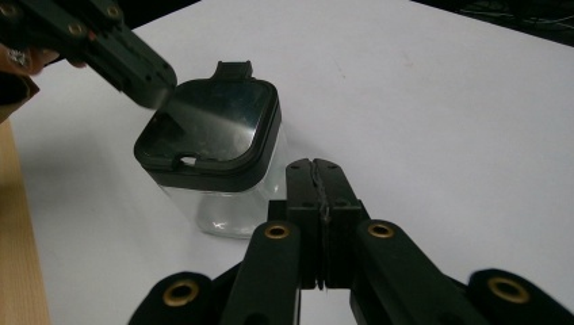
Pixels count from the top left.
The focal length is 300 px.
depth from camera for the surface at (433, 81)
11.6 inches
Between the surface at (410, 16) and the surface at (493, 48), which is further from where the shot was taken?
the surface at (410, 16)
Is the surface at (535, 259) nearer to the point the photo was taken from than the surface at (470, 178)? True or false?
true
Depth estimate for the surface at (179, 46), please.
15.6 inches
